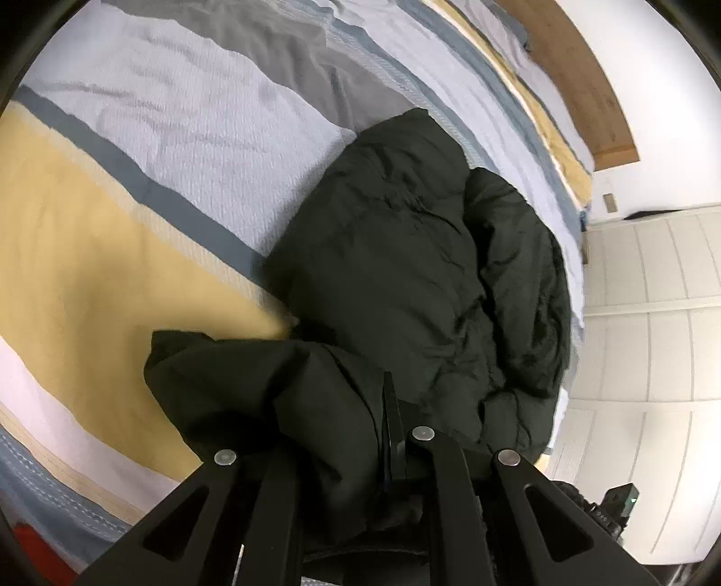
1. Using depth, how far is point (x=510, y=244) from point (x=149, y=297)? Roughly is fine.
Just about 0.31 meters.
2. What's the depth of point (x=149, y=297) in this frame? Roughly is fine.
Point (x=149, y=297) sits about 0.15 meters away.
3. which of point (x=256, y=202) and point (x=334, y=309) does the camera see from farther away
The farther one is point (x=256, y=202).
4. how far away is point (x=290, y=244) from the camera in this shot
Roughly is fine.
0.17 meters from the camera.
